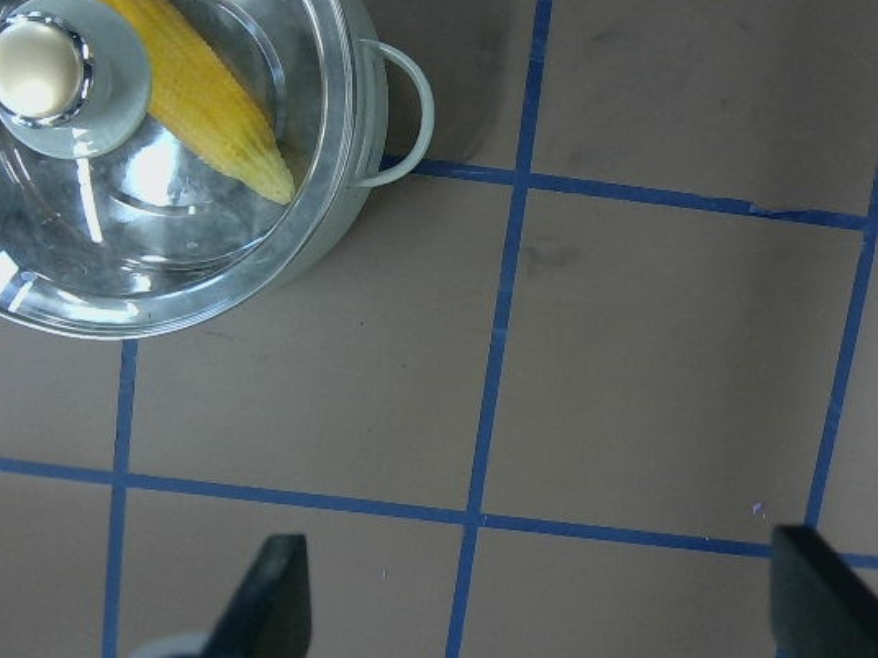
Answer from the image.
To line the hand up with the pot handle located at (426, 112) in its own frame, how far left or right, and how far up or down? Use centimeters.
The gripper should go 3.7 centimeters left and 11.3 centimeters up.
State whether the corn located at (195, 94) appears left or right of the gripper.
Easy: left.
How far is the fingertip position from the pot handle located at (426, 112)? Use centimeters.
That's about 25.1 centimeters.
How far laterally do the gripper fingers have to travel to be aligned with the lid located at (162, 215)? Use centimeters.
18.6 centimeters left, roughly.
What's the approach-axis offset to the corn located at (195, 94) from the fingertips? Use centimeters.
Estimated 24.7 centimeters.
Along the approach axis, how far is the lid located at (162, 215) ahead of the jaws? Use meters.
0.265 meters along the approach axis.
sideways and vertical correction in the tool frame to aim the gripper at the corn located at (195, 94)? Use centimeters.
To center the corn located at (195, 94) on the tool axis, the gripper moves 15.9 centimeters left and 12.5 centimeters up.
